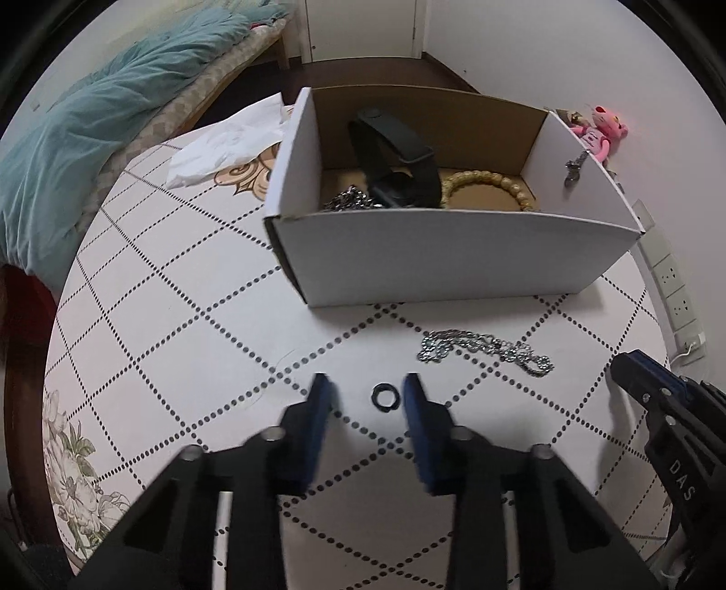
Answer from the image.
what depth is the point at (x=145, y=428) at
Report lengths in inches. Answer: 4.5 inches
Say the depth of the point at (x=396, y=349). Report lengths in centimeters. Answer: 13.5 centimeters
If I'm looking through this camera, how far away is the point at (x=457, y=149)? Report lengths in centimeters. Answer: 17.4 centimeters
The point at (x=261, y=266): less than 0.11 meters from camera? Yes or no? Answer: no
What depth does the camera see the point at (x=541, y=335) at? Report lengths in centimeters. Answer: 13.7 centimeters
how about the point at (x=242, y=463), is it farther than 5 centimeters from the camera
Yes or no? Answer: yes
